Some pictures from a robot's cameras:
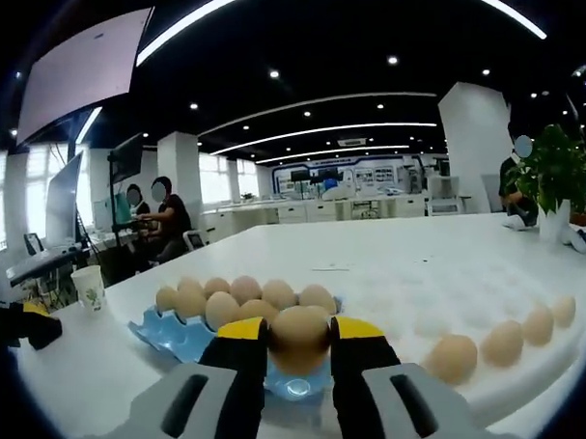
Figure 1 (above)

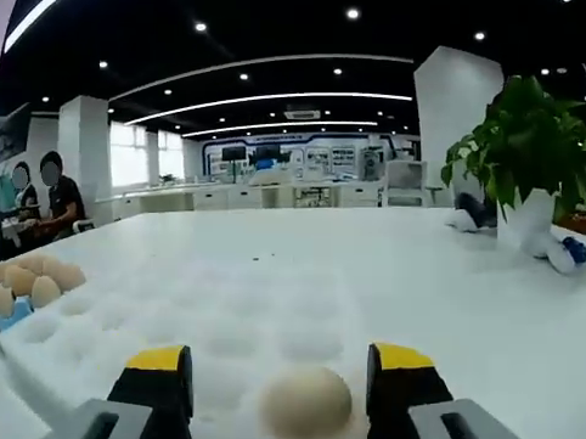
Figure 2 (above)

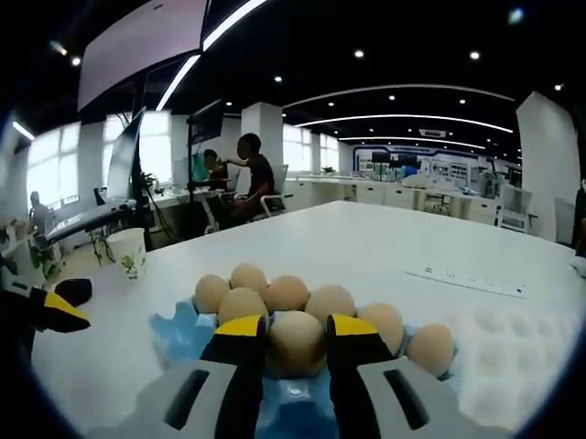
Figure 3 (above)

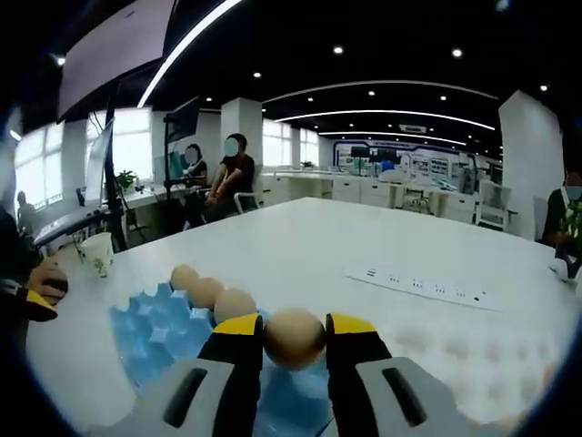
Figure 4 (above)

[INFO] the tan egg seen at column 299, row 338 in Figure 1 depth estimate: 0.090 m
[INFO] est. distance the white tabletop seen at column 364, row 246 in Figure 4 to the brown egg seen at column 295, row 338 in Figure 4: 0.360 m
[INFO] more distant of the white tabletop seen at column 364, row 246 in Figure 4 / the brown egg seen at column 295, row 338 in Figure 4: the white tabletop
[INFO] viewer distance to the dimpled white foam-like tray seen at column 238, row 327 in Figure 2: 0.170 m
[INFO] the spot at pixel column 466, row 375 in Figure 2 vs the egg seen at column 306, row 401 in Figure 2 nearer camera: the egg seen at column 306, row 401 in Figure 2
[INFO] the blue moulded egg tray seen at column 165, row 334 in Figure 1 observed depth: 0.170 m
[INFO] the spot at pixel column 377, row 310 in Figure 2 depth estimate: 0.238 m
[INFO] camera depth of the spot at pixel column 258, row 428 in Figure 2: 0.082 m
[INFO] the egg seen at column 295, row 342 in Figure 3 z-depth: 0.087 m
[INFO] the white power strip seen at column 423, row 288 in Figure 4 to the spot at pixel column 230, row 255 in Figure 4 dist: 0.357 m
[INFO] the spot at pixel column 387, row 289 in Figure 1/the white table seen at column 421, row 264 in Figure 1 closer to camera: the spot at pixel column 387, row 289 in Figure 1
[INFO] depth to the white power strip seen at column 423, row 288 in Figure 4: 0.242 m
